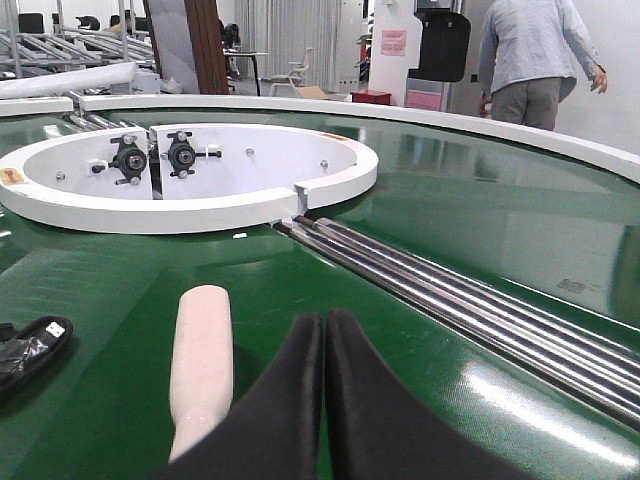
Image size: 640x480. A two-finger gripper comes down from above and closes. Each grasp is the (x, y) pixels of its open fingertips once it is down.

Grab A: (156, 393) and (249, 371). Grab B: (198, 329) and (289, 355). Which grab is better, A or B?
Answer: A

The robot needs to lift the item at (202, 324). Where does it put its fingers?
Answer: [[156, 390], [250, 379]]

